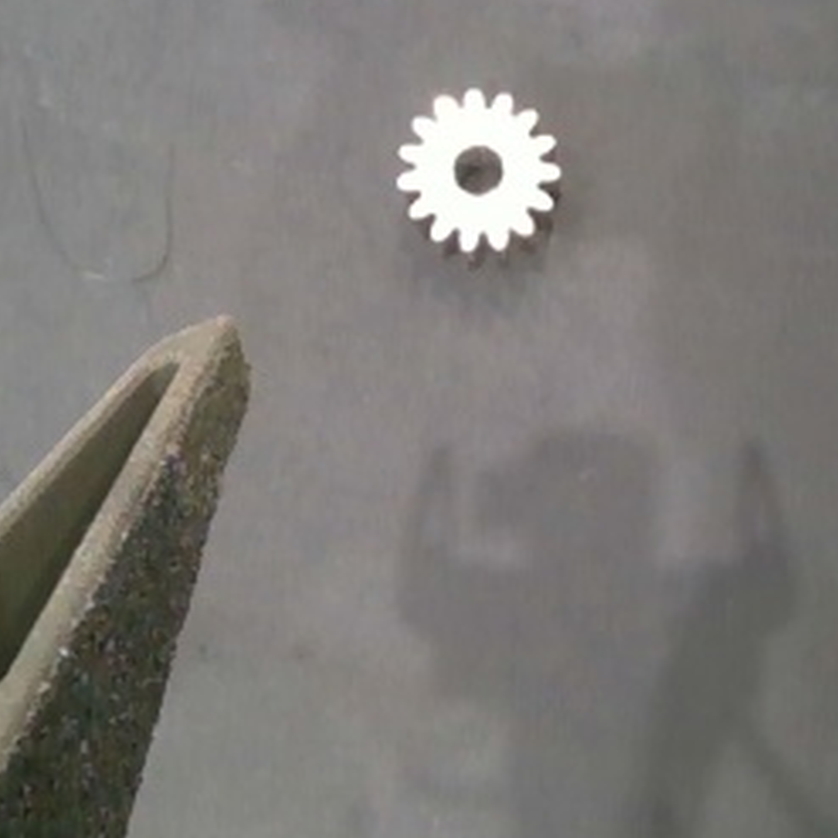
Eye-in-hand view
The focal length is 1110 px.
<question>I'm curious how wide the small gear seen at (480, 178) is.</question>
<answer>Roughly 4.9 centimetres</answer>
